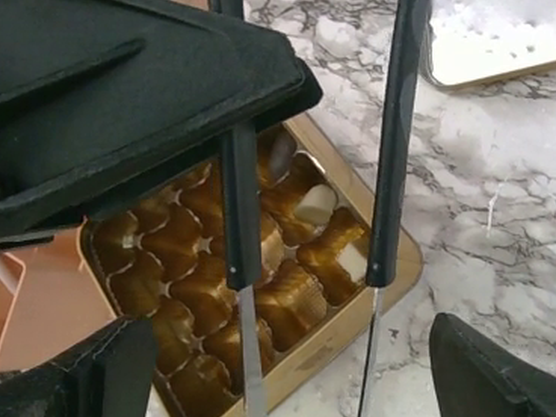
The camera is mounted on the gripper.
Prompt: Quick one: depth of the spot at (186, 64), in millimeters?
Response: 136 mm.

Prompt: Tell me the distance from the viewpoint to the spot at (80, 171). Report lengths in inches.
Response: The spot at (80, 171) sits about 5.2 in away.

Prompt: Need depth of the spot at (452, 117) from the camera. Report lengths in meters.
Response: That's 0.360 m.

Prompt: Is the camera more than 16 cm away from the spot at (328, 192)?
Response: yes

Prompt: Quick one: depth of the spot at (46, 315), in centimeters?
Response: Depth: 43.9 cm.

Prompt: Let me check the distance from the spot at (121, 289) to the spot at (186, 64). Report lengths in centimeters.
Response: I'd say 31.1 cm.

